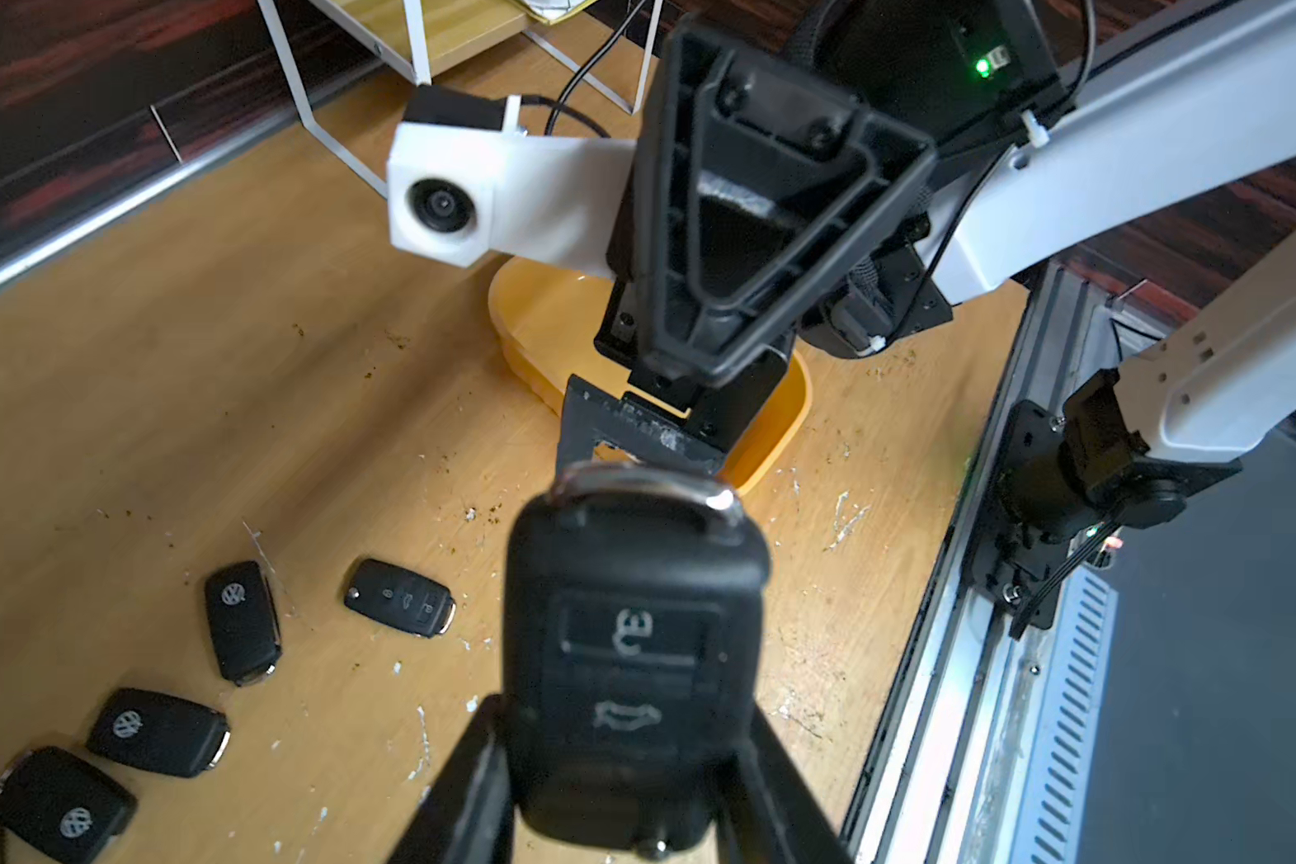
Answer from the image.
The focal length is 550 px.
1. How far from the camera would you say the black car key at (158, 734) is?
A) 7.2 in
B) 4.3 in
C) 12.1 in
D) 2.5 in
C
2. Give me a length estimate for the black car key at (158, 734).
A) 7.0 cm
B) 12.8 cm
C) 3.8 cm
A
